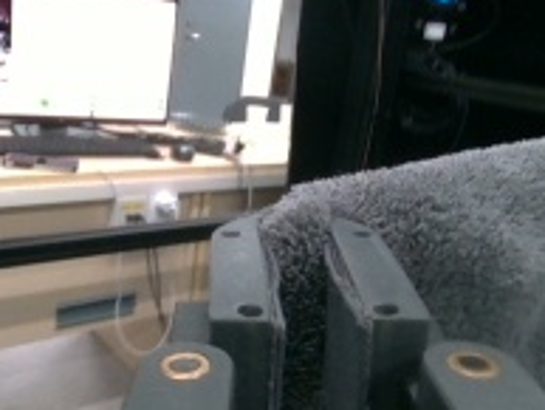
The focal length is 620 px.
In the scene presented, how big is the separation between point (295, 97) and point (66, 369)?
1155mm

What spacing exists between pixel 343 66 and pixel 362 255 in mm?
1310

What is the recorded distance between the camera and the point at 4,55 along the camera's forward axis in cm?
151.4

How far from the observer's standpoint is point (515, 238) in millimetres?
149

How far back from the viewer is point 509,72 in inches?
51.24

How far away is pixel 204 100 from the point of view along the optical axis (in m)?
5.204

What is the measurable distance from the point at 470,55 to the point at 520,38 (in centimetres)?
11.7

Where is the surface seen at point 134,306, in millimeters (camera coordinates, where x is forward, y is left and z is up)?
(1585, 366, -269)

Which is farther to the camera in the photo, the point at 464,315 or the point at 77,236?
the point at 77,236

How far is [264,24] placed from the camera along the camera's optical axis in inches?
208.64

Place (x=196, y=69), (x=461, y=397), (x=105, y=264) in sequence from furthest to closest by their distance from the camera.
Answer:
1. (x=196, y=69)
2. (x=105, y=264)
3. (x=461, y=397)

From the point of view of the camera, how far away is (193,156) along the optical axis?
1642 mm

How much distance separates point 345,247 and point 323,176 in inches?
52.70

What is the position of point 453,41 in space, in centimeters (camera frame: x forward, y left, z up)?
(139.3, -39.3, 35.7)

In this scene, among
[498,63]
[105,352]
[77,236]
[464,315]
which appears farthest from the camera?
[105,352]

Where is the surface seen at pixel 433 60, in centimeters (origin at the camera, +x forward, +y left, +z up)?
(139.4, -35.1, 31.5)

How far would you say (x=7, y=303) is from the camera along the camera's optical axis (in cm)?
135.4

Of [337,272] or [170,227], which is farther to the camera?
[170,227]

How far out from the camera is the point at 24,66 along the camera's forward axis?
1.546 meters

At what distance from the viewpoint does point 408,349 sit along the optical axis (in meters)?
0.080

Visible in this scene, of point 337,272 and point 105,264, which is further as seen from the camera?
point 105,264

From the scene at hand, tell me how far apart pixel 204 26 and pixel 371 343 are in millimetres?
5171

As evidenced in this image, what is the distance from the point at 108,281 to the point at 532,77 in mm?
1058
